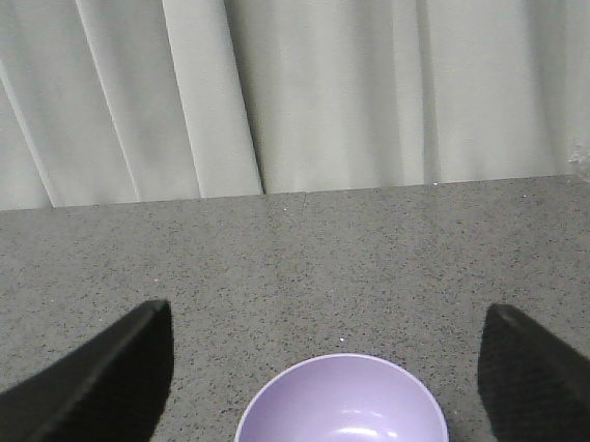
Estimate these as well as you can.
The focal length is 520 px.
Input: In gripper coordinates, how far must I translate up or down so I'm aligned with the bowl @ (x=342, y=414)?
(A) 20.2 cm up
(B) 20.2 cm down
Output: B
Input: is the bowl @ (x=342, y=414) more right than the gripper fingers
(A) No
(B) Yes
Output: B
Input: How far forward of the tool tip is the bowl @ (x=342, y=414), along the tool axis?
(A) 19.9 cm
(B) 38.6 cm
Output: A
